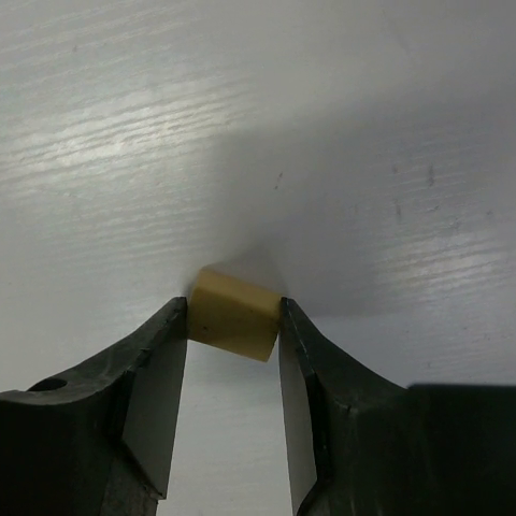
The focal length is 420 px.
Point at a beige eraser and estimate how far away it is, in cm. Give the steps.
Pixel: (233, 314)
Endpoints: (223, 348), (244, 283)
Size in the image = sqrt((244 - 223)^2 + (348 - 283)^2) = 68 px
Physical size ≈ 2.4 cm
Depth = focal length * physical size / size in the image = 420 * 2.4 / 68 = 14.8 cm
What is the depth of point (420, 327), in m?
0.149
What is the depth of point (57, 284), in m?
0.154
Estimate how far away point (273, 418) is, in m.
0.169
